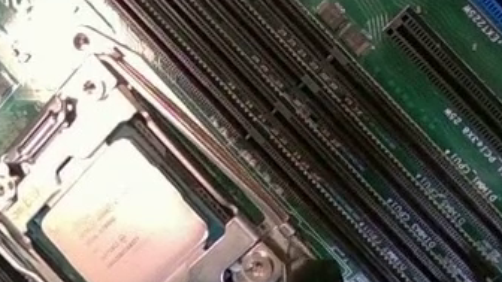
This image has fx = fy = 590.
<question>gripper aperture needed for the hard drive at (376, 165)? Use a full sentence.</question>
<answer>No hard drive in view, so I can't say.</answer>
